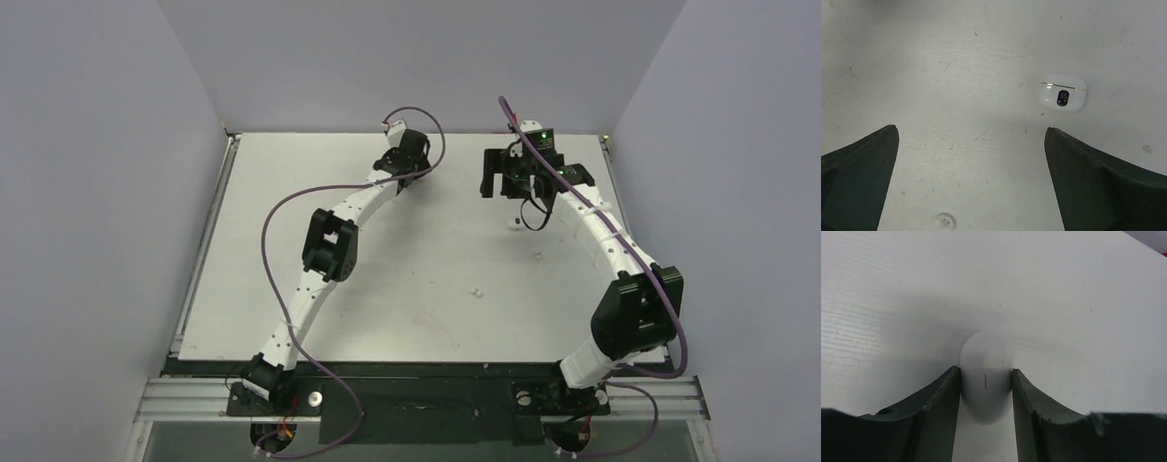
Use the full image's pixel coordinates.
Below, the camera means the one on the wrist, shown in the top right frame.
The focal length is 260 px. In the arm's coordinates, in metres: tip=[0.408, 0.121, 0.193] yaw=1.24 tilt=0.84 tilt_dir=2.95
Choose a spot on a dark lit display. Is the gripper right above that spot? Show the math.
Dark lit display: pixel (1063, 95)
Going straight down, the gripper lands at: (995, 108)
Offset right in the image ≈ 0.081 m
Offset up in the image ≈ 0.017 m
Image right, in the arm's axes = (cos(yaw), sin(yaw)) = (cos(1.24), sin(1.24)) = (0.325, 0.946)
Image up, in the arm's axes = (-sin(yaw), cos(yaw)) = (-0.946, 0.325)
Move = offset right × image right + offset up × image up = 0.081 × (0.325, 0.946) + 0.017 × (-0.946, 0.325) = (0.010, 0.082) m
Target = tip + move = (0.408, 0.121) + (0.010, 0.082) = (0.418, 0.203) m
Distance to move = √(0.010² + 0.082²) = 0.083 m
Lined up (within 0.02 m)? 0.083 ≥ 0.02, so no
